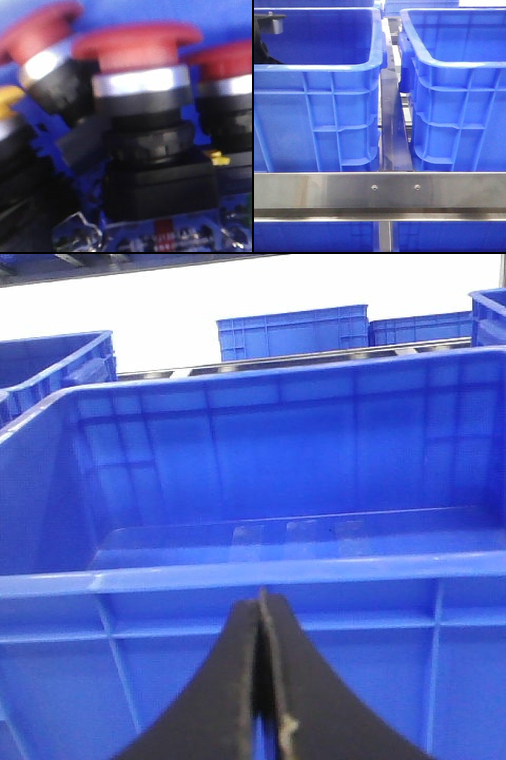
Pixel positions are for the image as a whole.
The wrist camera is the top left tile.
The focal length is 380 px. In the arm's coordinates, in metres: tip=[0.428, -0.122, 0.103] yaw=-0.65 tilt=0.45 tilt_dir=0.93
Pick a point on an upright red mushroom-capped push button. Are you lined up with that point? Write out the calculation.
Upright red mushroom-capped push button: at (136, 52)
Spot straight below the gripper: (158, 247)
Offset right in the picture ≈ -0.008 m
Offset up in the picture ≈ 0.055 m
Picture right, in the arm's axes = (cos(yaw), sin(yaw)) = (cos(-0.65), sin(-0.65)) = (0.796, -0.605)
Picture up, in the arm's axes = (-sin(yaw), cos(yaw)) = (0.605, 0.796)
Move = offset right × picture right + offset up × picture up = -0.008 × (0.796, -0.605) + 0.055 × (0.605, 0.796) = (0.027, 0.049) m
New position = tip + move = (0.428, -0.122) + (0.027, 0.049) = (0.455, -0.073) m
Distance to move = √(0.027² + 0.049²) = 0.056 m
Lined up (within 0.02 m)? 0.056 ≥ 0.02, so no
